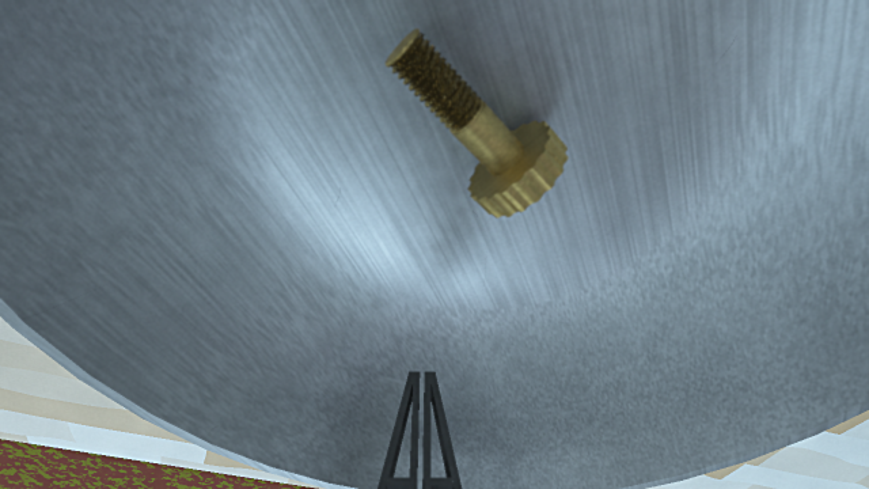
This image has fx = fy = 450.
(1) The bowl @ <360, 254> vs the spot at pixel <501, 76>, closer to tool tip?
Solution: The bowl @ <360, 254>
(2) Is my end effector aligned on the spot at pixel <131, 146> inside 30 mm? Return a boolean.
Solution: False
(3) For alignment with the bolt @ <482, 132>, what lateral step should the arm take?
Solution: 11 mm right
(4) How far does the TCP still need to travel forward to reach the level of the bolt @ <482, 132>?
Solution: Approx. 10 mm
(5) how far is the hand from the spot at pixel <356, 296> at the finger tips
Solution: Approx. 27 mm
